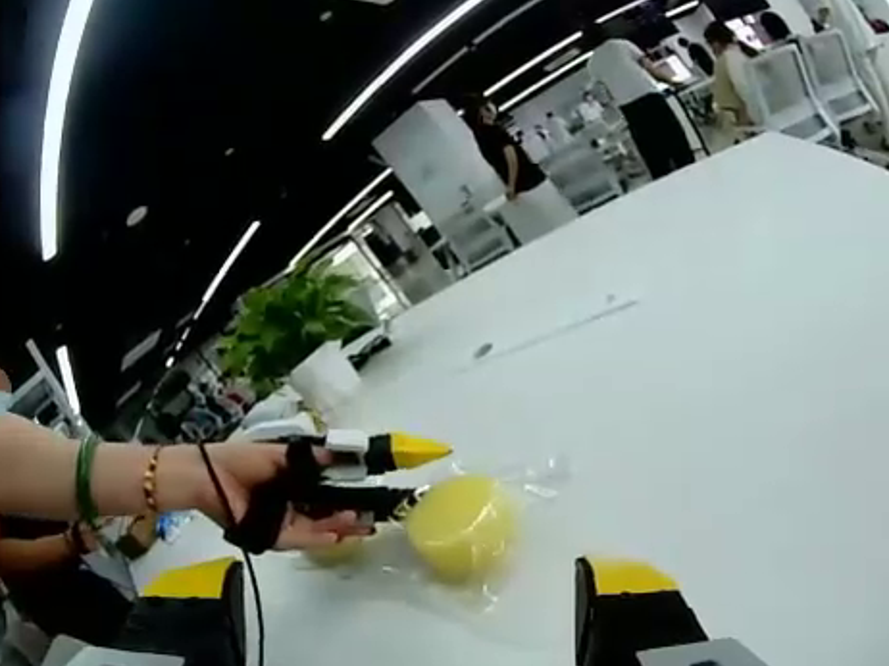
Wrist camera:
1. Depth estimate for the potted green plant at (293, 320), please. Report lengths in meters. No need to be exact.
~0.85 m
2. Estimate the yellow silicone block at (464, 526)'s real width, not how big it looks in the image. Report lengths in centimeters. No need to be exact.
~7 cm
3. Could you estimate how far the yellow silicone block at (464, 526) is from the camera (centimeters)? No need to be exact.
~26 cm
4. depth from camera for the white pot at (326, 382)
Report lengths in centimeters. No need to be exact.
~90 cm
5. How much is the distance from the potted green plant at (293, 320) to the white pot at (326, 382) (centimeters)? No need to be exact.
~16 cm
